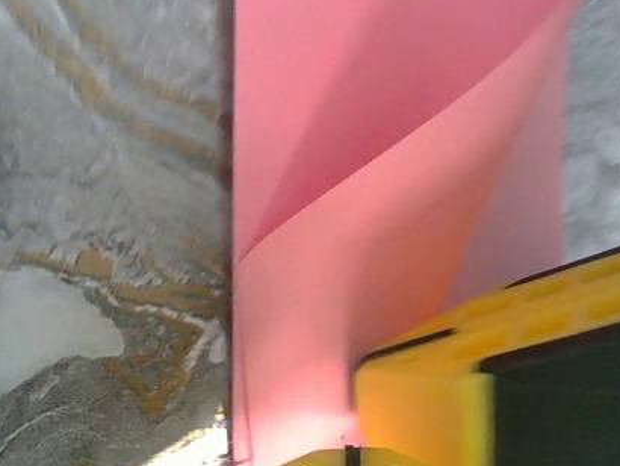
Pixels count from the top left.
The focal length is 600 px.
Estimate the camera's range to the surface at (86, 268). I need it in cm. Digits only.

9.1

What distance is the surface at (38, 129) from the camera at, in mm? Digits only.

86

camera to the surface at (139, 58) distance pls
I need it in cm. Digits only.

9.2

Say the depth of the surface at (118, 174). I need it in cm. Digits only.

9.2

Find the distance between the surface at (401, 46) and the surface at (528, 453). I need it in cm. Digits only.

8.0

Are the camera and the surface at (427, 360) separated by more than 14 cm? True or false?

False.

